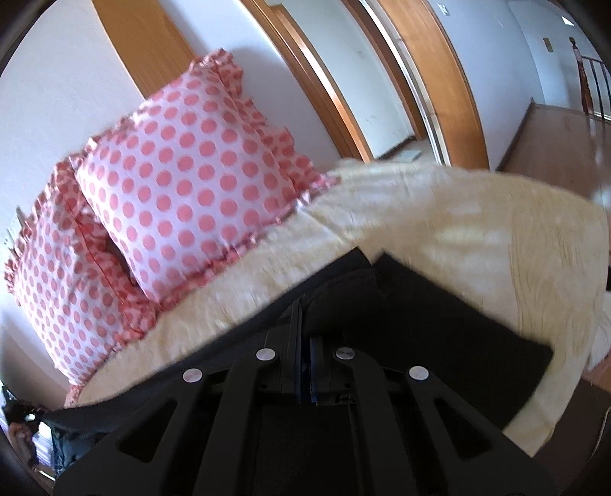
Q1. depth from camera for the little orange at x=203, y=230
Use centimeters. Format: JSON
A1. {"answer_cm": null}

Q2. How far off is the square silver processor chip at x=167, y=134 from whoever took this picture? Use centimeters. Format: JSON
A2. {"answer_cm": null}

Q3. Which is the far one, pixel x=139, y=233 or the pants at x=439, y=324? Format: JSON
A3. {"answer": "pixel x=139, y=233"}

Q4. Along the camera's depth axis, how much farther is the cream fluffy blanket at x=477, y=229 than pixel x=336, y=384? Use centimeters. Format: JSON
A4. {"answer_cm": 10.1}

